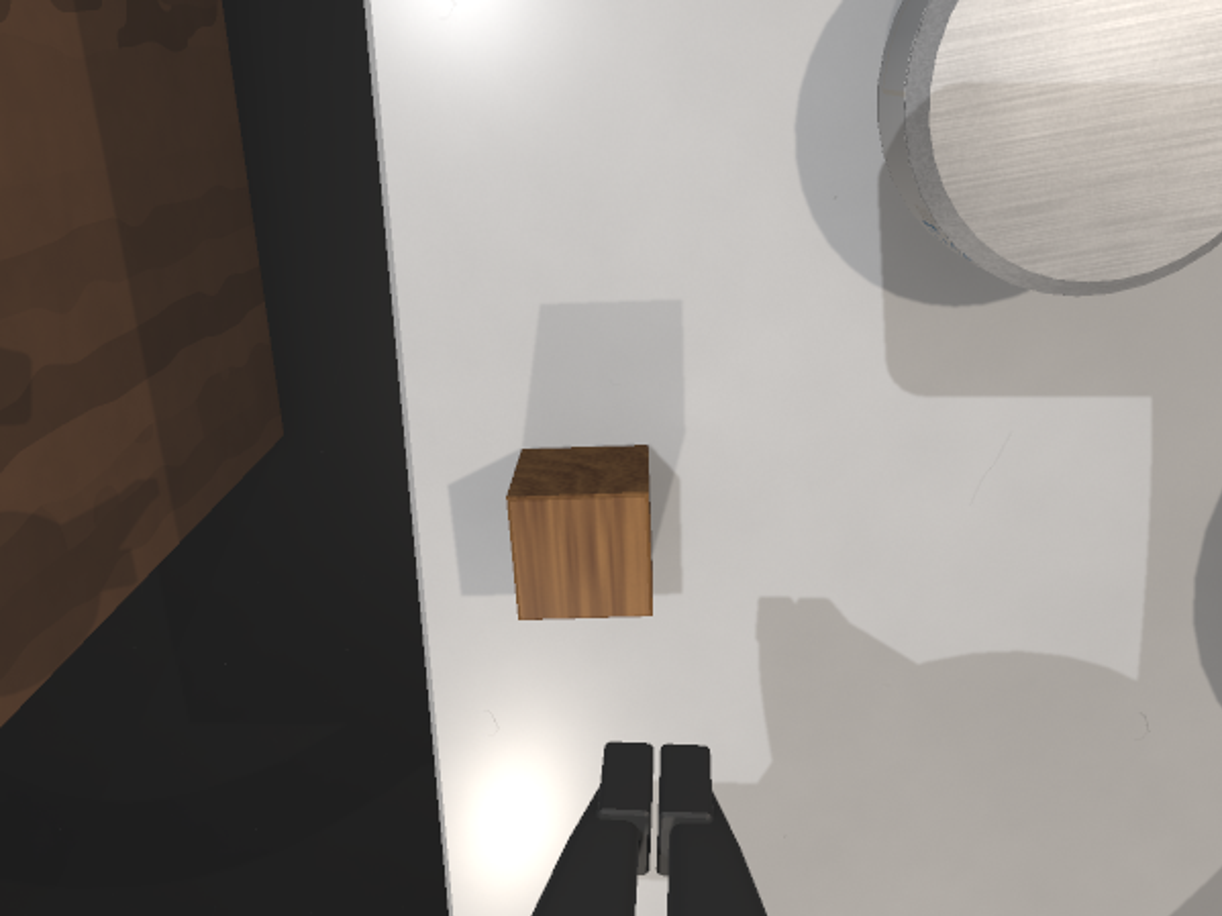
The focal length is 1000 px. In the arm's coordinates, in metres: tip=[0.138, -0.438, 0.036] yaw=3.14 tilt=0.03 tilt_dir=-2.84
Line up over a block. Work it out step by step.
Block: at (582, 533)
Going straight down, the gripper lands at: (652, 465)
Gap right in the picture ≈ -0.017 m
Gap up in the picture ≈ -0.004 m
Picture right, in the arm's axes = (cos(yaw), sin(yaw)) = (cos(3.14), sin(3.14)) = (-1.000, 0.002)
Picture up, in the arm's axes = (-sin(yaw), cos(yaw)) = (-0.002, -1.000)
Move = gap right × picture right + gap up × picture up = -0.017 × (-1.000, 0.002) + (-0.004) × (-0.002, -1.000) = (0.017, 0.004) m
New position = tip + move = (0.138, -0.438) + (0.017, 0.004) = (0.155, -0.434) m
Length of the move = √(0.017² + 0.004²) = 0.017 m
Lined up already (within 0.02 m)? 0.017 < 0.02, so yes
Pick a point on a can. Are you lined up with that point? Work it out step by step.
Can: at (1090, 129)
Going straight down, the gripper lands at: (652, 465)
Gap right in the picture ≈ 0.087 m
Gap up in the picture ≈ 0.090 m
Picture right, in the arm's axes = (cos(yaw), sin(yaw)) = (cos(3.14), sin(3.14)) = (-1.000, 0.002)
Picture up, in the arm's axes = (-sin(yaw), cos(yaw)) = (-0.002, -1.000)
Move = gap right × picture right + gap up × picture up = 0.087 × (-1.000, 0.002) + 0.090 × (-0.002, -1.000) = (-0.087, -0.090) m
New position = tip + move = (0.138, -0.438) + (-0.087, -0.090) = (0.051, -0.528) m
Length of the move = √((-0.087)² + (-0.090)²) = 0.125 m
Lined up (within 0.02 m)? 0.125 ≥ 0.02, so no
